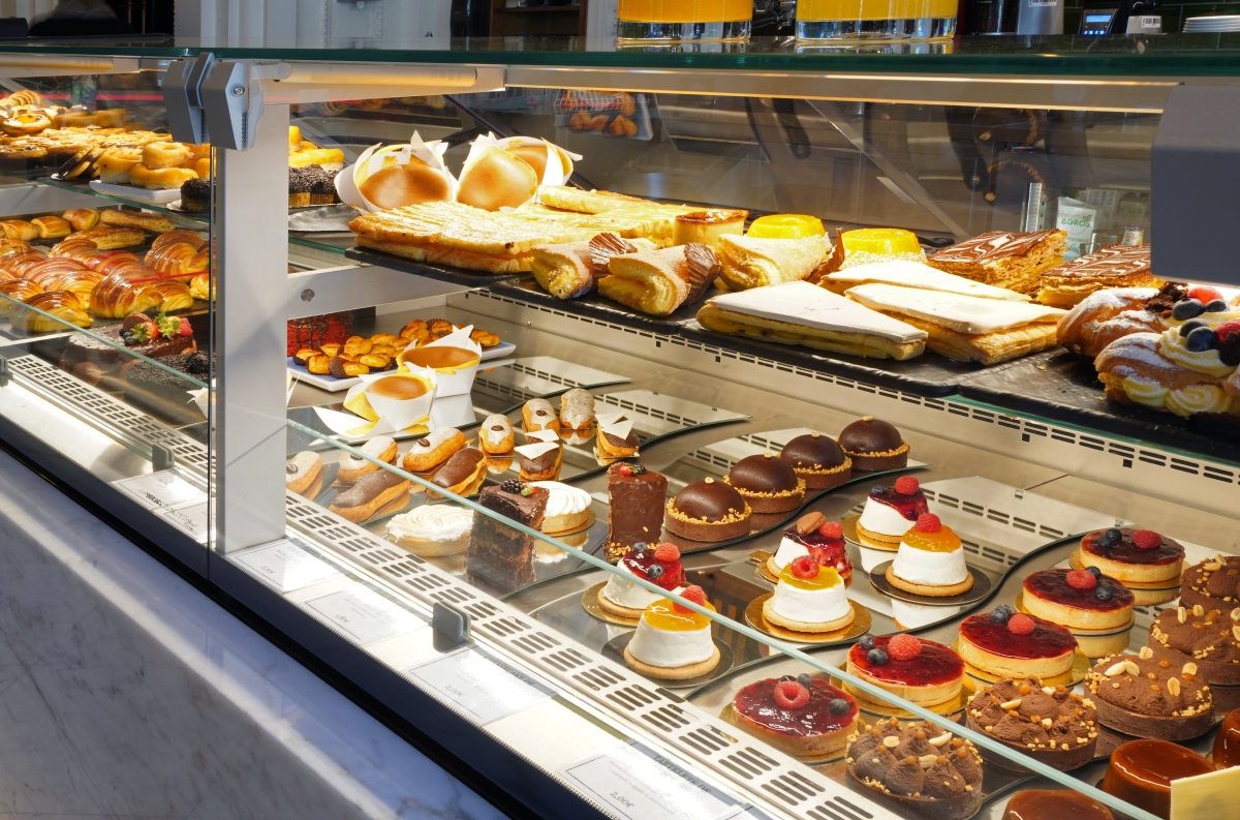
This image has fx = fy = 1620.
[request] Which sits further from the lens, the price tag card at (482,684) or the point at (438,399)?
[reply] the point at (438,399)
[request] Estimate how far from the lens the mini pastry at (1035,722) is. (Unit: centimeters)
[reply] 99.0 centimeters
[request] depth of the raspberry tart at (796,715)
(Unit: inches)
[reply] 38.3 inches
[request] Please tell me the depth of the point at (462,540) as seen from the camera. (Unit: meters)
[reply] 1.103 meters
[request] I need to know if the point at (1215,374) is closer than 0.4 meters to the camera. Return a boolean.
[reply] false
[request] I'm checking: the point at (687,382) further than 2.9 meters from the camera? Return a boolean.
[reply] false
